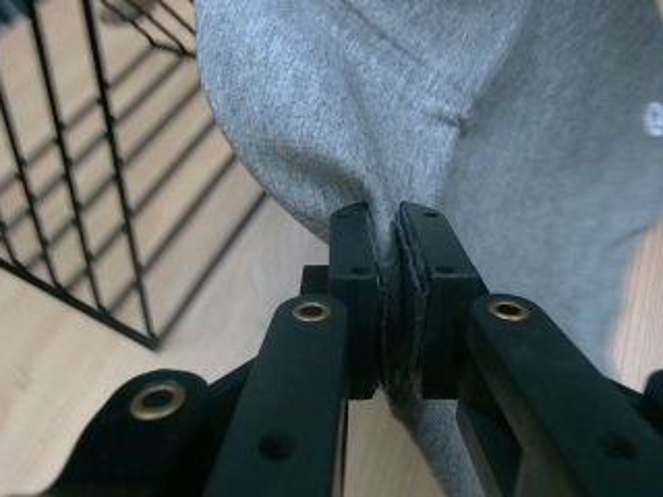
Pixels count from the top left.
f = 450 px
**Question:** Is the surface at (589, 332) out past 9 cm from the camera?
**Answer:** Yes

